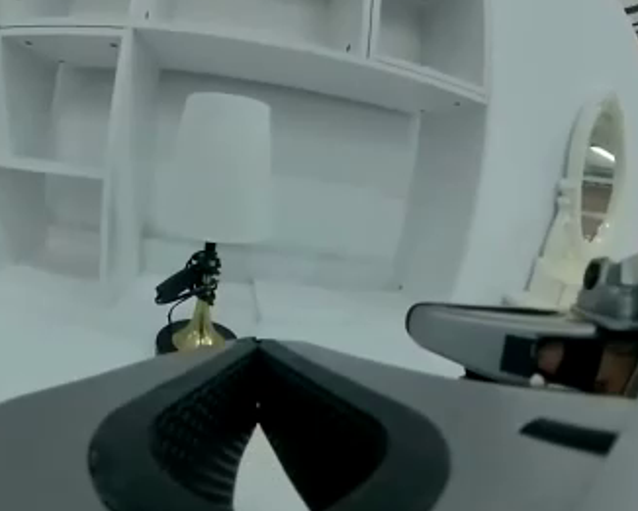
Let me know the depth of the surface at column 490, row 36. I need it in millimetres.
480 millimetres
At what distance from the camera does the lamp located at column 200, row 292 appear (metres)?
0.389 metres
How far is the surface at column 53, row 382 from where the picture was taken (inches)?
10.9 inches
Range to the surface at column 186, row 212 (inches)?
12.2 inches
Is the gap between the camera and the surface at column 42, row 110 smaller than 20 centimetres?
no
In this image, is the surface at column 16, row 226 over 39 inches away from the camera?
no
